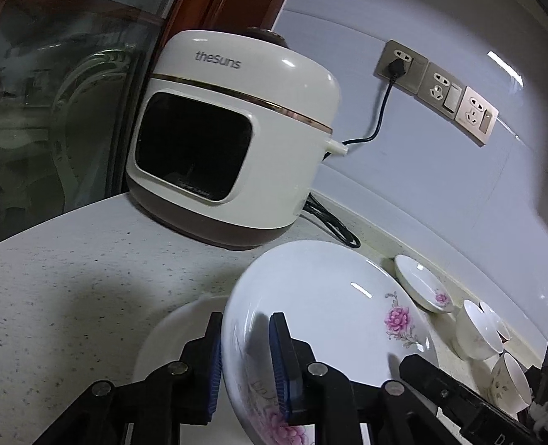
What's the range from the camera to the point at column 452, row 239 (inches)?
16.6
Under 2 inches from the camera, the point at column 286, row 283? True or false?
False
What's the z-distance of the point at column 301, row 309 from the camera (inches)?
5.9
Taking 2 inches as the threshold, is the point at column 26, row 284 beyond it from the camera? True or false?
True
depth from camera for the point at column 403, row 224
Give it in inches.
17.6
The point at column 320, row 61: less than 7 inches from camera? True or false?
False
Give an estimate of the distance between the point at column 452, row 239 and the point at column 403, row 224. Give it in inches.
4.5
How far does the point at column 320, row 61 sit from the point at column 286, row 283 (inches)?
17.3
